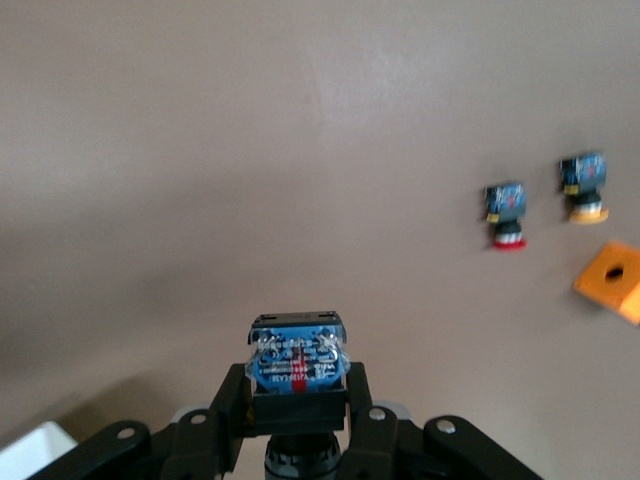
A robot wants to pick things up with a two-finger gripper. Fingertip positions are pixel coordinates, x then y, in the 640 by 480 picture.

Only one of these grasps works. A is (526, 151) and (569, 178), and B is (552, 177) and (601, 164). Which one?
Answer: B

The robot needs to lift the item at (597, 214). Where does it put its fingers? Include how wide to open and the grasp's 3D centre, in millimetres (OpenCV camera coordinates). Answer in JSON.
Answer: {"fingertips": [[569, 223], [575, 149]], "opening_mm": 89, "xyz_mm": [300, -65, 461]}

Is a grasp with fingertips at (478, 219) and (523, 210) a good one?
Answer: Yes

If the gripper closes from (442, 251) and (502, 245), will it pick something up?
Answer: No

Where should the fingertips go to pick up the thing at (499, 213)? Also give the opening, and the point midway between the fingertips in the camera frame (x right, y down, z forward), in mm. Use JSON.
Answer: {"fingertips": [[470, 225], [530, 215]], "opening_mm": 75, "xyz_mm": [215, -26, 465]}

